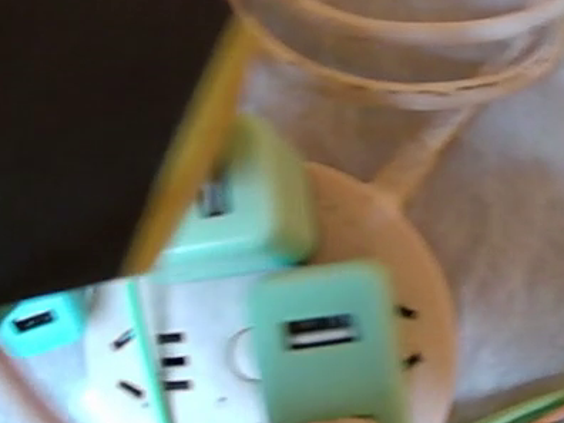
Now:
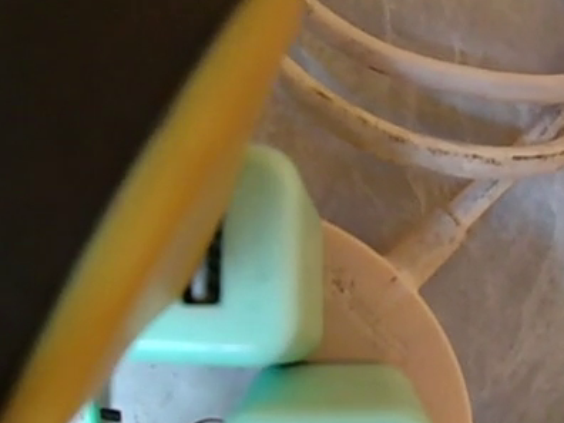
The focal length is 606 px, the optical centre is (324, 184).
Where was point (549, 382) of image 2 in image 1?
[494, 355]
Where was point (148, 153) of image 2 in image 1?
moved
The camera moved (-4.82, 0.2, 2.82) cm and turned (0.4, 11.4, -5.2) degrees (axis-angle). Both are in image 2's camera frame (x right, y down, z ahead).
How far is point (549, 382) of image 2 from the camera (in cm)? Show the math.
Same point in image 1: (494, 355)
Lens distortion: too large to triangulate
Depth by eye ≈ 14.5 cm
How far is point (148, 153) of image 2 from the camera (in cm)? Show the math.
Same point in image 1: it moved, so can't triangulate
Depth by eye ≈ 3.2 cm
